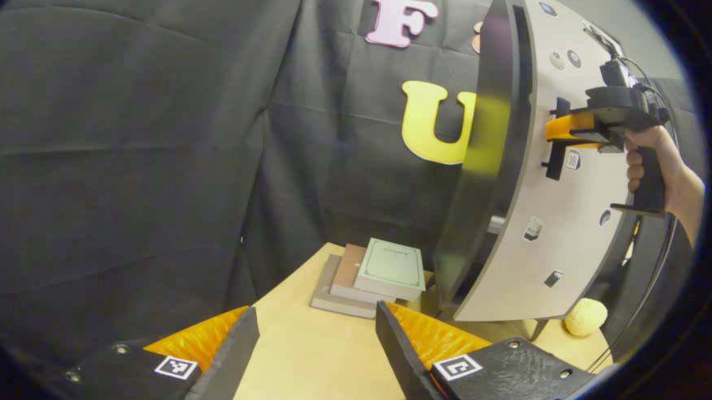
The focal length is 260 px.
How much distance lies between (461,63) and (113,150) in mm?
1257

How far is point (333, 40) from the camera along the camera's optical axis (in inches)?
35.48

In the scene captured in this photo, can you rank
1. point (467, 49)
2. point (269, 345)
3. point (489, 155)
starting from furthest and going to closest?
point (467, 49), point (489, 155), point (269, 345)

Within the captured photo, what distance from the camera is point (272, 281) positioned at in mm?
1054

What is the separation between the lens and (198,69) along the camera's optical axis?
1.944 feet

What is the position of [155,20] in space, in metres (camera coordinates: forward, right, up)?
(0.386, -0.546, 0.578)

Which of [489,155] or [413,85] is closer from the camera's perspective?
[489,155]

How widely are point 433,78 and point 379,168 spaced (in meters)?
0.470

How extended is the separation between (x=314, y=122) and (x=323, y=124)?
0.038 metres

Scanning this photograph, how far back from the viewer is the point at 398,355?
103 mm

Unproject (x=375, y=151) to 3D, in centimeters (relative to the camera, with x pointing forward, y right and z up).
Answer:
(93.9, 7.6, 20.0)

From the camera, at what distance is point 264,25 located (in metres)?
0.749

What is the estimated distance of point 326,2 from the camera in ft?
2.860

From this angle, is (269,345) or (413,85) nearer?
(269,345)

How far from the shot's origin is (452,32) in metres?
0.841

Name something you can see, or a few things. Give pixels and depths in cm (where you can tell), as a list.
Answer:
- handle [554, 152]
- wooden table [311, 372]: 40.4 cm
- door [563, 224]

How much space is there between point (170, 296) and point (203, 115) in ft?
2.434

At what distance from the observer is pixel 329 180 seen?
3.229 ft
